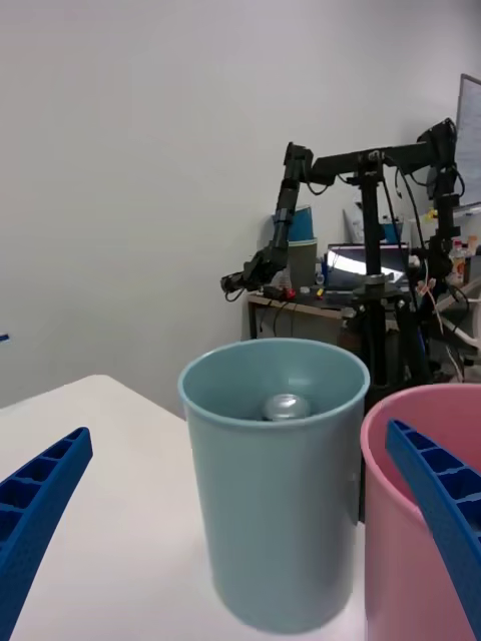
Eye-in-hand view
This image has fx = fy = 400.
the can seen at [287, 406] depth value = 404 mm.
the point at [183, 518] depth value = 479 mm.
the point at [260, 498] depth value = 297 mm.
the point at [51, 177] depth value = 1242 mm.
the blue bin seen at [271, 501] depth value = 296 mm.
